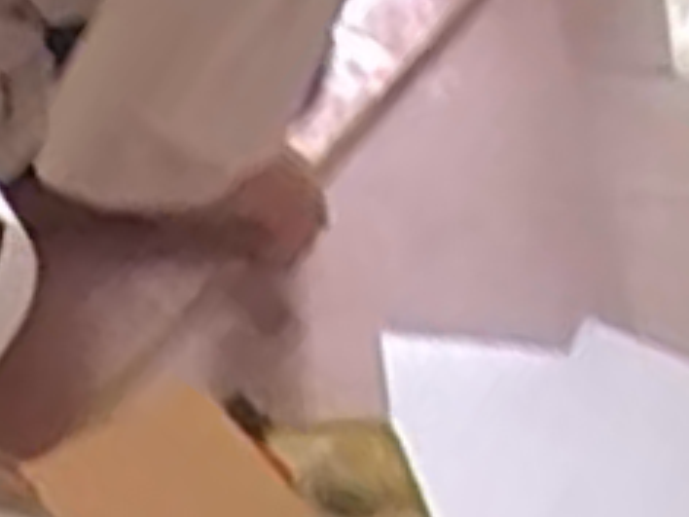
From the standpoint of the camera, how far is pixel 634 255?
153.0 centimetres

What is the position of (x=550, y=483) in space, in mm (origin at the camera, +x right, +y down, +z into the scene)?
(147, 163, 1357)

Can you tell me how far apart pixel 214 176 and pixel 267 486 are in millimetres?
203

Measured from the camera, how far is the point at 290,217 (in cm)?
135.7

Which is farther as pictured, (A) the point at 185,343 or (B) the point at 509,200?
(B) the point at 509,200

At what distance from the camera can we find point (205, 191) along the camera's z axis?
3.451 ft

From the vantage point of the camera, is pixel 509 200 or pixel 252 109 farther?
pixel 509 200

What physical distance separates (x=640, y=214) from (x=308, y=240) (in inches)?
13.90

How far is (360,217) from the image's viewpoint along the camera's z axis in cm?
142.4

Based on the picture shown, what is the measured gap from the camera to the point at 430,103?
158.7cm

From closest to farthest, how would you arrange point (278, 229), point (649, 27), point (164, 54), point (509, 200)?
point (164, 54) → point (278, 229) → point (509, 200) → point (649, 27)

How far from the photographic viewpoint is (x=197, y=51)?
41.24 inches

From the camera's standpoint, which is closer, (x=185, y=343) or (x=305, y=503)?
(x=305, y=503)

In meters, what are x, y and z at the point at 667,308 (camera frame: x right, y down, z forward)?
(0.253, 0.038, 1.485)

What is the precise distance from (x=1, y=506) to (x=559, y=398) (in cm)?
44.5

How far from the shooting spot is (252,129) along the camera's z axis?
105.7cm

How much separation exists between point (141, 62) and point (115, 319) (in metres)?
0.37

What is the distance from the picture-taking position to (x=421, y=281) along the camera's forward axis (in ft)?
4.67

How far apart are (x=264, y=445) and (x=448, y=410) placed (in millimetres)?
446

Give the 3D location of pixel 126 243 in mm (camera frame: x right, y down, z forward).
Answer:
(-166, -10, 1360)

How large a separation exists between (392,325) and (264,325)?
0.10 metres

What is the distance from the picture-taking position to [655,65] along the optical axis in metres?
1.77

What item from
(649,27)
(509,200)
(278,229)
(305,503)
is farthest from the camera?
(649,27)
